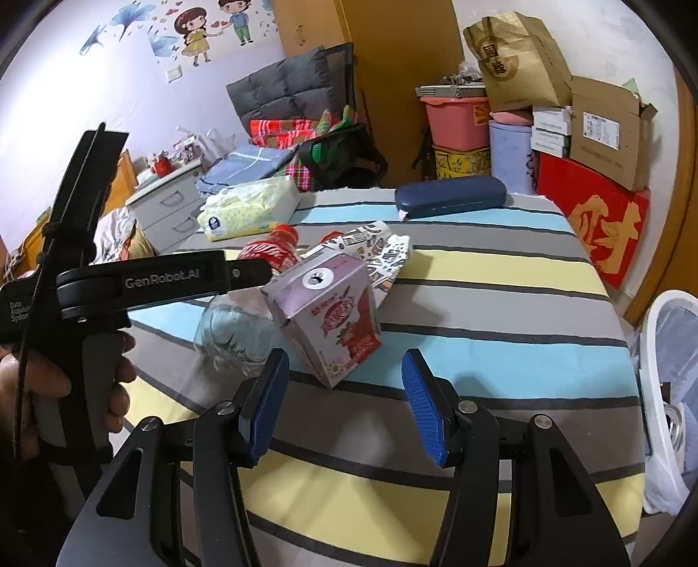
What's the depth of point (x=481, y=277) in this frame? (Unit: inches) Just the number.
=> 8.1
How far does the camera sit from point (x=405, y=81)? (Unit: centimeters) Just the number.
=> 72.8
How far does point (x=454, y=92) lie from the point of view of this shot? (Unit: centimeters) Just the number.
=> 62.4
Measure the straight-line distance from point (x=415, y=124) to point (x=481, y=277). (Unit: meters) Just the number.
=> 0.902
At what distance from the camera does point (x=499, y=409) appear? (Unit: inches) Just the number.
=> 4.9
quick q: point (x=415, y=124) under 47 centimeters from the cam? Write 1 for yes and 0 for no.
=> 0
